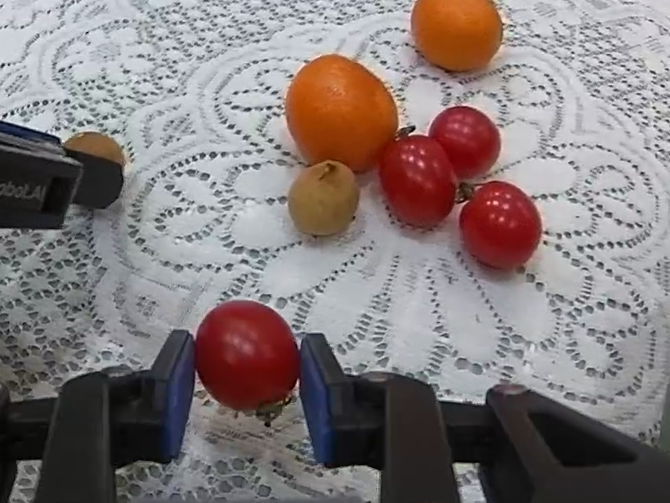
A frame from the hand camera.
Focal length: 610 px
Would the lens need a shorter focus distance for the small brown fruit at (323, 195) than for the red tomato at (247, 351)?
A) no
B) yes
A)
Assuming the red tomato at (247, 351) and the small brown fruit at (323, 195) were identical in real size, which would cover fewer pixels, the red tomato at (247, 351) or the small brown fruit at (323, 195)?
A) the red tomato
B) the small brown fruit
B)
